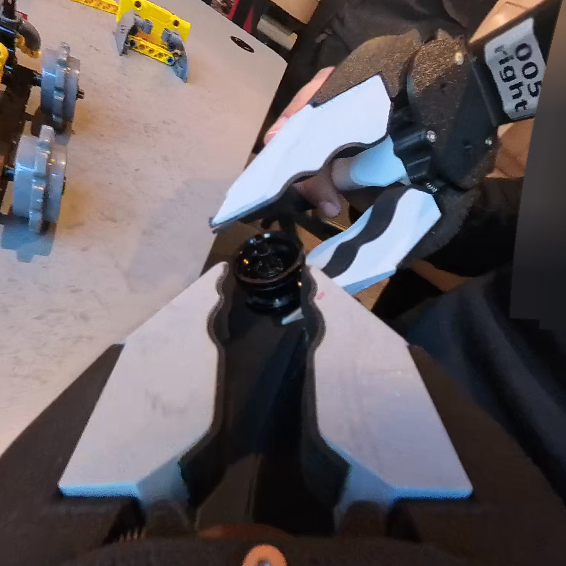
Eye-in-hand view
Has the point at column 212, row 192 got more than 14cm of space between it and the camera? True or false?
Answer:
true
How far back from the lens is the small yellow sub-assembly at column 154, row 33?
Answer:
33.7cm
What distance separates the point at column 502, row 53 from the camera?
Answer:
18.7cm
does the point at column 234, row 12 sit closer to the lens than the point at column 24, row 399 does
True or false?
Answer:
false
